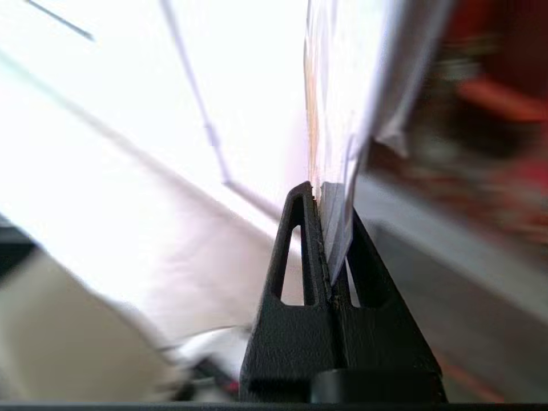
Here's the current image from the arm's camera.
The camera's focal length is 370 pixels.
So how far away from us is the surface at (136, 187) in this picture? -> 1.75 metres
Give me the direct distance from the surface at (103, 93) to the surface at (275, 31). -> 1.25 metres
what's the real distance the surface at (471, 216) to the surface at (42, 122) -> 2.29 metres
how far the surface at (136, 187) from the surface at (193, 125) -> 0.66 metres
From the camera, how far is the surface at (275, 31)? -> 0.70 metres
